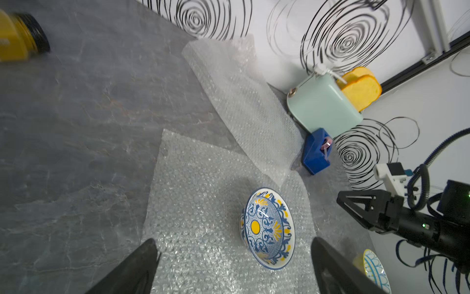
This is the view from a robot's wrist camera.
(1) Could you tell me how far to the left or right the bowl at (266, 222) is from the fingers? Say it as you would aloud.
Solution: Six centimetres right.
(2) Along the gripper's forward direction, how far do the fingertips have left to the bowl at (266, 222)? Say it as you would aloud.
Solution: Sixteen centimetres.
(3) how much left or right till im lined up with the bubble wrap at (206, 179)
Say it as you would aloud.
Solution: Five centimetres left.
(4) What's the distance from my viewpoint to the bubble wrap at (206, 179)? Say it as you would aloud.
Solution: Twenty-nine centimetres.
